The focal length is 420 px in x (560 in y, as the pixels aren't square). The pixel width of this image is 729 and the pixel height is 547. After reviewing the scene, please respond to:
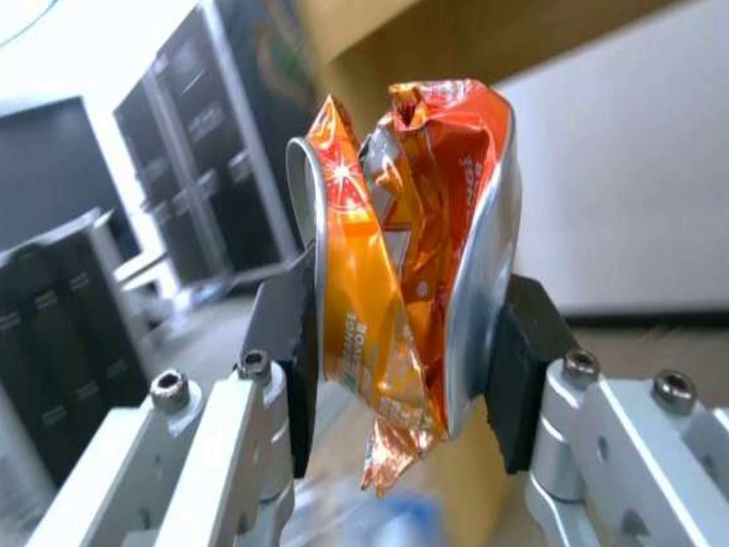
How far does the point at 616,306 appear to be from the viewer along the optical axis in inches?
42.26

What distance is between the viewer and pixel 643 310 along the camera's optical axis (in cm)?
103.0

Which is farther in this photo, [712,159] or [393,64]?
[712,159]

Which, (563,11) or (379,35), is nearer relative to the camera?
(379,35)

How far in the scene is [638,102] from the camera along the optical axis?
2.981 ft

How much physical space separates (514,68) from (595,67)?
0.312 metres

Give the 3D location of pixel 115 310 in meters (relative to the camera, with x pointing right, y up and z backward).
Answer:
(-0.914, -0.102, -1.488)

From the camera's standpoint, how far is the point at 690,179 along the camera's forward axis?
0.895m

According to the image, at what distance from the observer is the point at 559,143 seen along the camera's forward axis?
3.409 feet

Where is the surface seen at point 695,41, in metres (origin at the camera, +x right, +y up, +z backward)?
(0.651, 0.342, -0.820)

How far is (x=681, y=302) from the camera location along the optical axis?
3.206 ft

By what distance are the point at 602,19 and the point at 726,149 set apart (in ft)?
1.356

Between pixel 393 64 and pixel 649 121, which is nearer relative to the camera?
pixel 393 64

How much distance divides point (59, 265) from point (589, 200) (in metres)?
1.643

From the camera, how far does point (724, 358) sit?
84.3 cm

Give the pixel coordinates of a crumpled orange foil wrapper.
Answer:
(407, 290)

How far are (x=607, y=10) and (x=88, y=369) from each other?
1.664 meters

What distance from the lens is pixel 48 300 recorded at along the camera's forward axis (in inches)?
53.25
